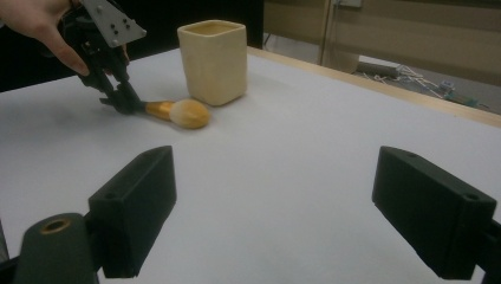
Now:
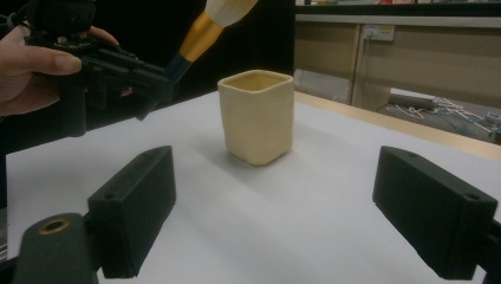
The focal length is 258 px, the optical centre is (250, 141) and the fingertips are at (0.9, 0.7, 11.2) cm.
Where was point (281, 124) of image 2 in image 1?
[235, 69]
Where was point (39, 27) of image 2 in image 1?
out of view
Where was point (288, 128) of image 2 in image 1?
[243, 73]
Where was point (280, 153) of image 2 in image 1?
[235, 96]
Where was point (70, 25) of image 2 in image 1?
out of view
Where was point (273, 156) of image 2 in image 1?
[228, 99]
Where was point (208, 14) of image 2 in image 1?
out of view
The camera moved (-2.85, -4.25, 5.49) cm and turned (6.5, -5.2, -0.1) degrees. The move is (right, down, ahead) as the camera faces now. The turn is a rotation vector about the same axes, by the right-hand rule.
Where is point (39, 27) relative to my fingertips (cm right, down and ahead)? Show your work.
In image 1: out of view, so can't triangulate
Depth ≈ 23.6 cm
Right of the camera ≈ -19.5 cm
Down from the camera ≈ -10.5 cm
From the fingertips = (right, down, depth) - fingertips = (-19.5, -10.5, 23.6) - (0.9, 0.7, 11.2) = (-20.4, -11.2, 12.4) cm
Is that point where the fingertips would close? no
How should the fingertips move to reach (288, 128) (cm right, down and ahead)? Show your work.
In image 1: (243, 73)
Lens distortion: small
Without the rotation = (243, 73) rotated by (-6.5, 5.2, 0.1) degrees = (266, 103)
Parallax in y = 103 - 128 = -25 px
Pixels from centre = 103 - 141 = -38 px
Depth = (focal length * move down - pixels from centre * move ahead) / parallax = (258 * (-4.25) - (-38) * 5.49) / (-25) = (-1096.5 - (-208.62)) / (-25) = -887.88 / (-25) = 35.5 cm
Right of the camera ≈ 5.4 cm
Down from the camera ≈ -1.9 cm
From the fingertips = (right, down, depth) - fingertips = (5.4, -1.9, 35.5) - (0.9, 0.7, 11.2) = (4.5, -2.6, 24.3) cm
Is that point where the fingertips would close? no
